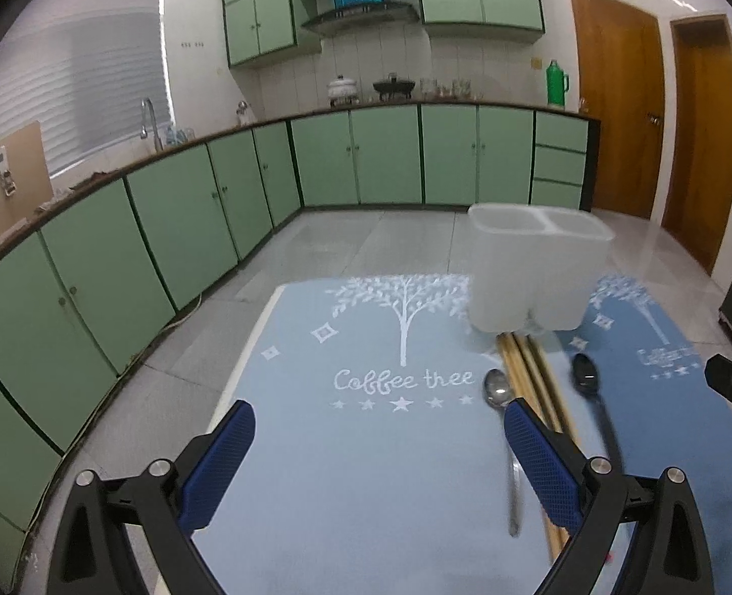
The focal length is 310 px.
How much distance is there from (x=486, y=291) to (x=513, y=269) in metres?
0.04

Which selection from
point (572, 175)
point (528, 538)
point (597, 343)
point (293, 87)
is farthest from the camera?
point (293, 87)

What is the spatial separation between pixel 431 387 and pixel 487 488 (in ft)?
0.35

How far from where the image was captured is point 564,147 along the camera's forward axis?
1.48m

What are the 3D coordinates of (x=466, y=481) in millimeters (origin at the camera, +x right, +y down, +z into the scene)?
(72, 134, 189)

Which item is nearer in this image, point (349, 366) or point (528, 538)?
point (528, 538)

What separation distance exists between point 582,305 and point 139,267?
141.3cm

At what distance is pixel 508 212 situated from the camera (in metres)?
0.29

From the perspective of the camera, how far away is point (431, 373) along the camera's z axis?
0.28 meters

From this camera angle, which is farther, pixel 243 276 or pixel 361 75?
pixel 361 75

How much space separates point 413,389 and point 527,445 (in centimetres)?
18.8

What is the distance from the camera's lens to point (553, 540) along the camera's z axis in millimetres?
131

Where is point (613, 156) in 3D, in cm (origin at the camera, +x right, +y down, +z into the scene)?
(200.1, -119.8, 173.8)

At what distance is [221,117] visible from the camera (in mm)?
1922

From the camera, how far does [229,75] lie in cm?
185.5

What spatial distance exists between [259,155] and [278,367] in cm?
179.3

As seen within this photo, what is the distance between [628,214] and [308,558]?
307.1 cm

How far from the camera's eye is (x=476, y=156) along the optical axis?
1732 mm

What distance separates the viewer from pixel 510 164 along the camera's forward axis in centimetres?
168.6

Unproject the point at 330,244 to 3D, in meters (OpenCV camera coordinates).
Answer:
(-0.206, -0.309, 1.773)

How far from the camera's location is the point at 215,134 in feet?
4.27

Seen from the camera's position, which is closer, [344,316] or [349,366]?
[349,366]

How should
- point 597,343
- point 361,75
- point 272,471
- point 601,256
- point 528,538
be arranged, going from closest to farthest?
point 528,538 < point 272,471 < point 601,256 < point 597,343 < point 361,75
